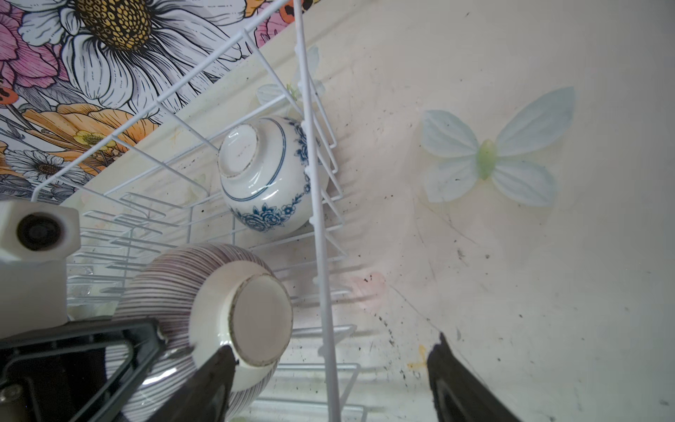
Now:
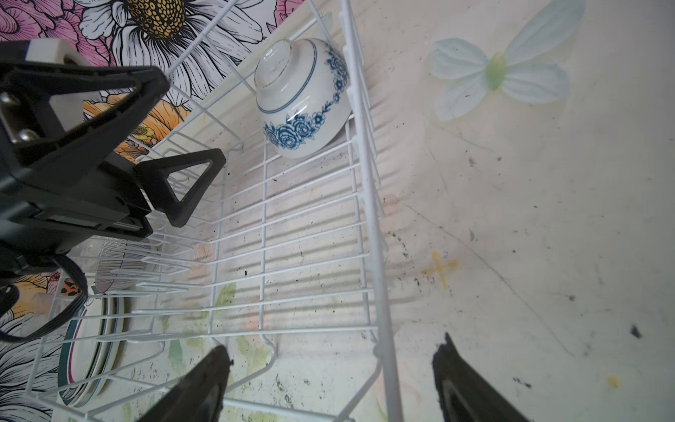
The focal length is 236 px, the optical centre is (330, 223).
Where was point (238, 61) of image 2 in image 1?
[214, 78]
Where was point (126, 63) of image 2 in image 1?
[79, 73]
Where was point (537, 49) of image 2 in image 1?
[526, 144]
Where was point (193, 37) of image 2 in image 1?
[161, 51]
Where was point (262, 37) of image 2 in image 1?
[240, 55]
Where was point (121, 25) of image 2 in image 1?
[73, 34]
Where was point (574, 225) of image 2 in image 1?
[556, 342]
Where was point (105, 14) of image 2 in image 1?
[52, 21]
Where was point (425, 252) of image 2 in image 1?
[412, 344]
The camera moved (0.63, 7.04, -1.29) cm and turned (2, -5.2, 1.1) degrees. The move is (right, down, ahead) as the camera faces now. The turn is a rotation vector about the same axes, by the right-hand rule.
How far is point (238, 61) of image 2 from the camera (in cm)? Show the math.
In image 1: (214, 78)
Lens distortion: small, but non-square pixels can throw off triangulation
Depth by eye ~ 45.5 cm
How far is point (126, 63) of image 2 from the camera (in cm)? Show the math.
In image 1: (79, 73)
Lens distortion: small, but non-square pixels can throw off triangulation
Depth by eye ~ 42.7 cm
